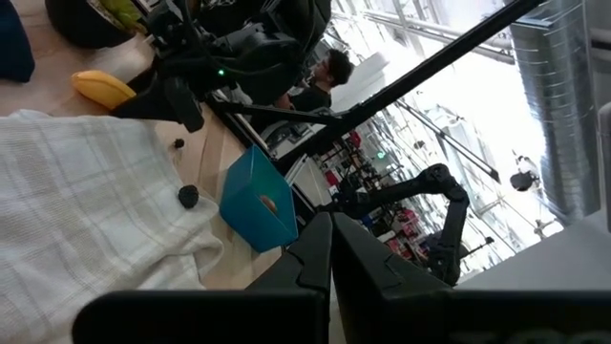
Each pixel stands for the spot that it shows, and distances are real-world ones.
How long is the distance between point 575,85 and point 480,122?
1.53 metres

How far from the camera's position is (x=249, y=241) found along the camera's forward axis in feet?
1.67

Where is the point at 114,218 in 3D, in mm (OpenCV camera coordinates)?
(-166, 37, 264)

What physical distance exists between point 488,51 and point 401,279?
380.3 cm

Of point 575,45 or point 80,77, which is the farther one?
point 575,45

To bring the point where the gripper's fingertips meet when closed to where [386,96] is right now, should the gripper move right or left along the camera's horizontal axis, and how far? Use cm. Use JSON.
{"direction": "right", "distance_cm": 18.7}

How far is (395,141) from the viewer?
4451mm

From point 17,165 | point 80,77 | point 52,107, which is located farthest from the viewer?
point 80,77

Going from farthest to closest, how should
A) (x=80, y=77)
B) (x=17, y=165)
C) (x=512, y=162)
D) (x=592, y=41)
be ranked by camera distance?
(x=512, y=162) > (x=592, y=41) > (x=80, y=77) > (x=17, y=165)

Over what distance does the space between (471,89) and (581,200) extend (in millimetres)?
1610

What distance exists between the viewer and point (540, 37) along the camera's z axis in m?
2.20

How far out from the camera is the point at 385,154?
4304mm

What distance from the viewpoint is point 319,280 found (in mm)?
61

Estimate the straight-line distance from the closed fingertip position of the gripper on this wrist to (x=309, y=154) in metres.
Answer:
0.75

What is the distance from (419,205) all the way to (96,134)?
4124 mm

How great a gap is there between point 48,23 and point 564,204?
13.075 feet

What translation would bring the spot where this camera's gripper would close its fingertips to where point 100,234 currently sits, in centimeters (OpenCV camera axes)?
(-17.4, 2.8, 13.4)

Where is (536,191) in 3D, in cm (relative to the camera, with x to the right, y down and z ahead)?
(264.8, 18.9, 355.2)

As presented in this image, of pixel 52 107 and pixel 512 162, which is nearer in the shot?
pixel 52 107

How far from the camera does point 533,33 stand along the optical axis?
2.22 meters

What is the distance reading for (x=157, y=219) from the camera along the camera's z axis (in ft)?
1.03

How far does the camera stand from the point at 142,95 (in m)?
0.36

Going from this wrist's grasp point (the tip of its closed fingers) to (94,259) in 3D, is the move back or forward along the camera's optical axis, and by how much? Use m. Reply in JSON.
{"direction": "forward", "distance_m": 0.118}

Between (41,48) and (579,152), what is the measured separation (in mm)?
3454

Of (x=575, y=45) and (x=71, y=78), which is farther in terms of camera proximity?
(x=575, y=45)

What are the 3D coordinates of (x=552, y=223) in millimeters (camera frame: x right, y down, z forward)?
(2769, 540, 3465)

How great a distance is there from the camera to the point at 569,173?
2.79 metres
